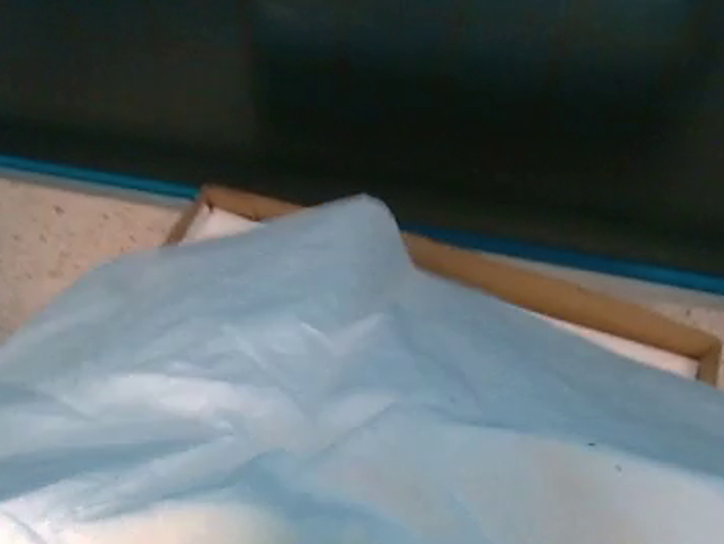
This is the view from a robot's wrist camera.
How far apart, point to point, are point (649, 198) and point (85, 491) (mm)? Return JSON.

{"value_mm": 286}

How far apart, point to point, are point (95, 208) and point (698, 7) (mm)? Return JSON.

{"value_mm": 271}

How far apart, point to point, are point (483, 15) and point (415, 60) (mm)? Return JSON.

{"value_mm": 34}

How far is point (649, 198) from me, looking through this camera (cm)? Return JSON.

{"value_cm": 35.2}

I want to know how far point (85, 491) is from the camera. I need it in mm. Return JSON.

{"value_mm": 129}

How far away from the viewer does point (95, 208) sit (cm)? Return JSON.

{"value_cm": 38.7}

